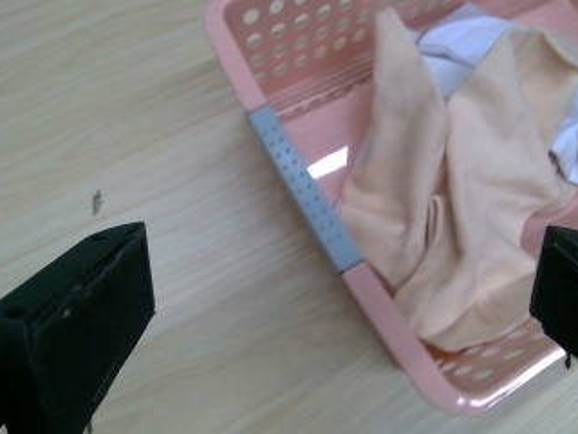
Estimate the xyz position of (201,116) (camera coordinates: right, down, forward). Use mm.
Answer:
(-59, -68, 267)

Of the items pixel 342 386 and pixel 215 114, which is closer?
pixel 342 386

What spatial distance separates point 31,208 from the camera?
246 mm

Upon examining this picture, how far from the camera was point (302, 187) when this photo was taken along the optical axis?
159mm

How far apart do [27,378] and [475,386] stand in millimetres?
140

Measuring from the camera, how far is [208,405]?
0.211 m

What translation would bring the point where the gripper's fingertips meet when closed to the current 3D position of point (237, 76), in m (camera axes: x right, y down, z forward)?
(-0.037, -0.070, 0.063)

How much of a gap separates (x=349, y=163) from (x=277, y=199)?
0.171 feet

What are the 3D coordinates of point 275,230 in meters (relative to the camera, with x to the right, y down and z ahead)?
(-0.008, 0.008, 0.241)

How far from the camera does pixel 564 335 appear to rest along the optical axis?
3.07 inches

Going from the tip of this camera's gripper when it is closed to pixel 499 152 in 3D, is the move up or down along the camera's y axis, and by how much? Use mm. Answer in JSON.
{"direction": "up", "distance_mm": 42}

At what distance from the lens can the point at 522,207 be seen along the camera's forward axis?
8.59 inches

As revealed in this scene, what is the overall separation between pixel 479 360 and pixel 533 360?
31 mm

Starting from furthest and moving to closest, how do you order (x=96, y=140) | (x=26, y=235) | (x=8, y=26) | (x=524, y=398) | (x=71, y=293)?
1. (x=8, y=26)
2. (x=96, y=140)
3. (x=26, y=235)
4. (x=524, y=398)
5. (x=71, y=293)

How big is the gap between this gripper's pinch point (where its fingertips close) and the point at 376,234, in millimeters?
112

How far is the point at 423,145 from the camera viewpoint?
207 mm

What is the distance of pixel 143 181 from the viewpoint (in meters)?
0.252

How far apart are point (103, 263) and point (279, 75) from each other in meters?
0.207

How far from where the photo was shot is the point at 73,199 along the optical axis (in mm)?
248

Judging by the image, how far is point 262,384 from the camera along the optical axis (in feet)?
0.702

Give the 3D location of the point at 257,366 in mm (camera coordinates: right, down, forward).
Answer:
(-17, 82, 217)

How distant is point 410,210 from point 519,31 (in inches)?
4.20

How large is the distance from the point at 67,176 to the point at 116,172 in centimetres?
3.0

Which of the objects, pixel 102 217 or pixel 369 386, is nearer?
pixel 369 386

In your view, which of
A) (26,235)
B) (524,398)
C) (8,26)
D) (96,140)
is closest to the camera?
(524,398)

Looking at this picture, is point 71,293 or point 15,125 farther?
point 15,125

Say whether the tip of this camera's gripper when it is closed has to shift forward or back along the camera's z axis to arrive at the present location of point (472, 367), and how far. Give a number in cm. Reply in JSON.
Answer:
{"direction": "forward", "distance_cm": 4.8}
